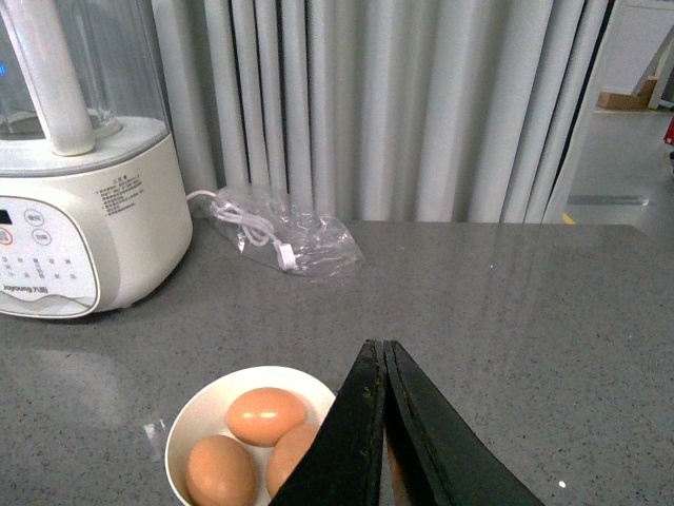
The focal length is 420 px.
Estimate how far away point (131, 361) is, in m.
0.397
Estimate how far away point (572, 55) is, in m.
0.526
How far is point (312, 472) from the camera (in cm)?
6.1
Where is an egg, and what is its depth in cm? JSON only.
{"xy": [221, 468], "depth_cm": 26.3}
